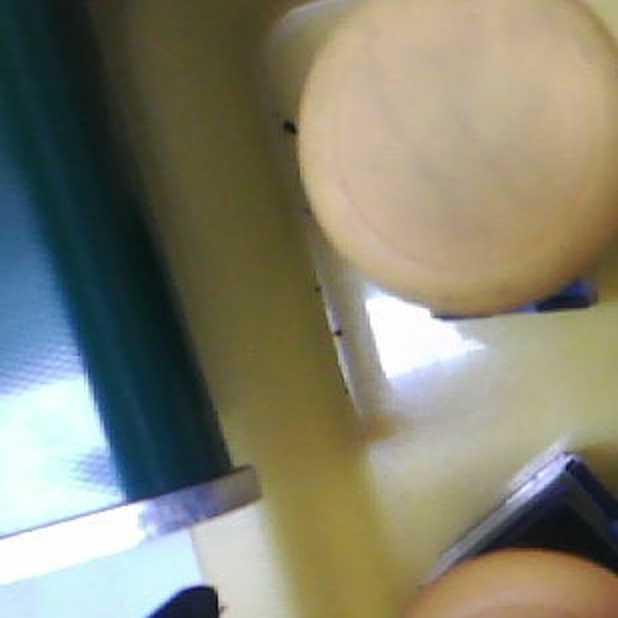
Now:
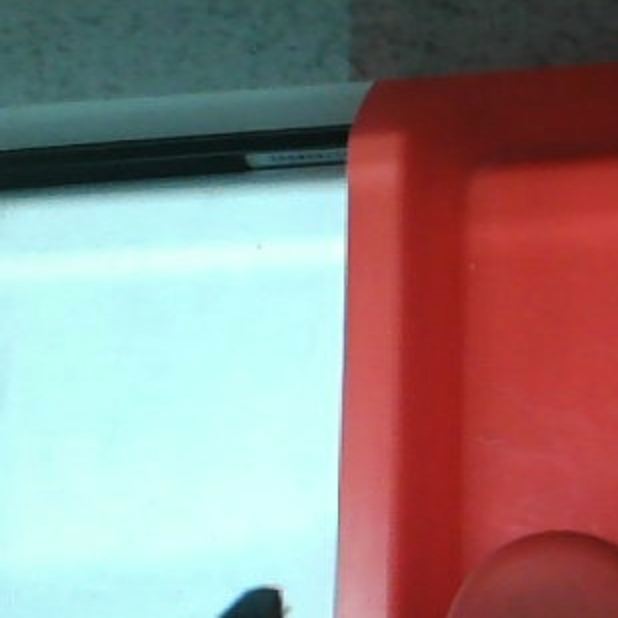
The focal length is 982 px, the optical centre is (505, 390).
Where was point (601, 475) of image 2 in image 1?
out of view
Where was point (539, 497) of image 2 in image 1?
out of view
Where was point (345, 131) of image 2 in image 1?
out of view
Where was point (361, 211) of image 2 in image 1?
out of view
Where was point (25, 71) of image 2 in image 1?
out of view
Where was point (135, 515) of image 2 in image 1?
out of view
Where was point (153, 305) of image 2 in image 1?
out of view
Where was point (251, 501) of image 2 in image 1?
out of view
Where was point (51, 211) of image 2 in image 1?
out of view
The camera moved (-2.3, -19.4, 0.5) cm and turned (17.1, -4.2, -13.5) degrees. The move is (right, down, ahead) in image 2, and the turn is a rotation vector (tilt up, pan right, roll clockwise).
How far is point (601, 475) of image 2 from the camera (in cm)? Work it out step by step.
In image 1: out of view, so can't triangulate
Estimated depth ≈ 23.8 cm
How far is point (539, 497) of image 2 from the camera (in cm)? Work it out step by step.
In image 1: out of view, so can't triangulate
Estimated depth ≈ 23.8 cm
